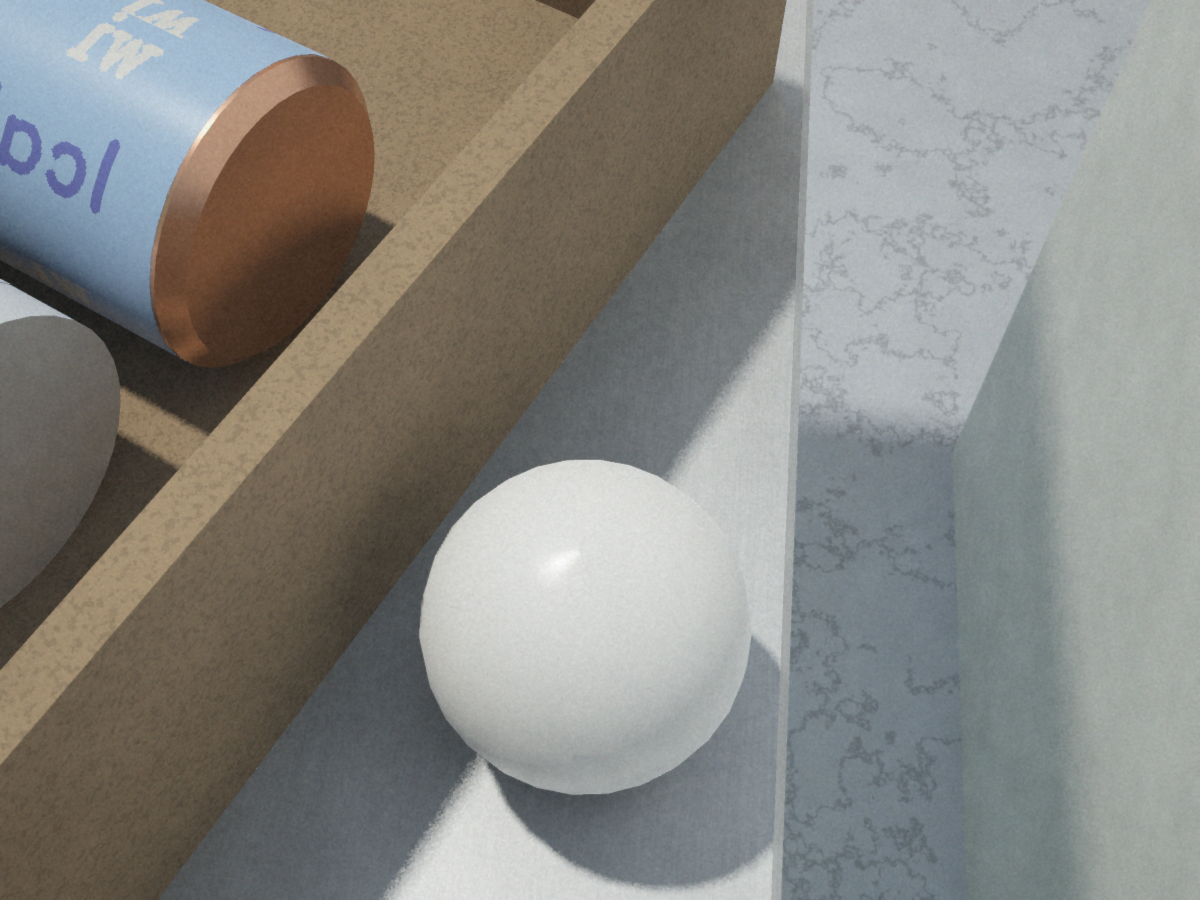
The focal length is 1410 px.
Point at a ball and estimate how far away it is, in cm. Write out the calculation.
Position in the image: (585, 627)
Edges: (545, 465), (626, 788)
Size in pixels = √((626 - 545)² + (788 - 465)²) = 333 px
True size ≈ 5.4 cm
Distance = focal length · true size / size in pixels = 1410 · 5.4 / 333 = 22.9 cm
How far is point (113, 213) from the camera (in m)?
0.25
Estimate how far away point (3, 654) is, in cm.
26.5
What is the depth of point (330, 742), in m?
0.26
